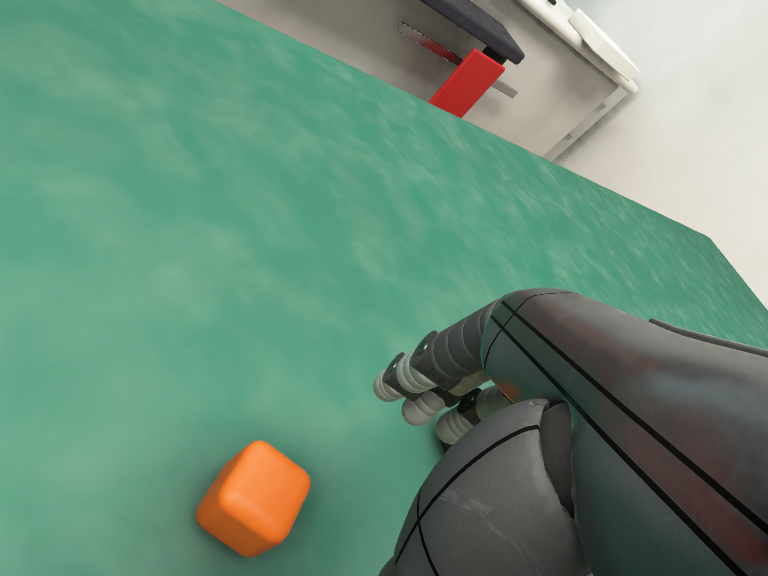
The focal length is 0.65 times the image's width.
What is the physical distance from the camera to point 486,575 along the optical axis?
2.85 inches

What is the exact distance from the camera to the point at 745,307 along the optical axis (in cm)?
112.4

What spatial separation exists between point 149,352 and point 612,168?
8.689 feet

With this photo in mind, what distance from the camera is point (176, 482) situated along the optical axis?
0.19 metres

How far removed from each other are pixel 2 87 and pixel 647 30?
2.83m

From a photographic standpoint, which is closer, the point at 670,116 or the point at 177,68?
the point at 177,68

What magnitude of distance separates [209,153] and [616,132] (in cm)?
259.3

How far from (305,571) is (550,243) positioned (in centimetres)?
48.1

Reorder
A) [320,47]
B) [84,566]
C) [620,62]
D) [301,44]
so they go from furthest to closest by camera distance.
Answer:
[620,62] > [320,47] > [301,44] > [84,566]

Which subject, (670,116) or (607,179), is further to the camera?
(607,179)

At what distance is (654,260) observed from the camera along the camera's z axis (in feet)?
2.81

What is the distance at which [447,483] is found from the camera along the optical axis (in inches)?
3.08

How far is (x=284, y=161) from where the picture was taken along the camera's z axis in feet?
1.17

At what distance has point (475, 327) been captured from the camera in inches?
4.98

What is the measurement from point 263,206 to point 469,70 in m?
1.39

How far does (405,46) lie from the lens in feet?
5.18

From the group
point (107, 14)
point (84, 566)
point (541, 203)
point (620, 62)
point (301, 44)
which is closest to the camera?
point (84, 566)

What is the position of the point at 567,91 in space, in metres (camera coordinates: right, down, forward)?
(0.729, -0.781, 2.019)

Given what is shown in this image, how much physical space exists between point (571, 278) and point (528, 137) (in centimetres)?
178.3

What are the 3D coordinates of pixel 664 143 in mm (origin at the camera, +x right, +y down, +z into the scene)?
(1281, -660, 2320)

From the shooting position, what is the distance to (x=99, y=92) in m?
0.28

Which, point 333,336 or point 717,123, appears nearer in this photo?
point 333,336

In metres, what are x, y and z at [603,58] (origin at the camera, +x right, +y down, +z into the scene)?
(0.757, -0.792, 1.753)
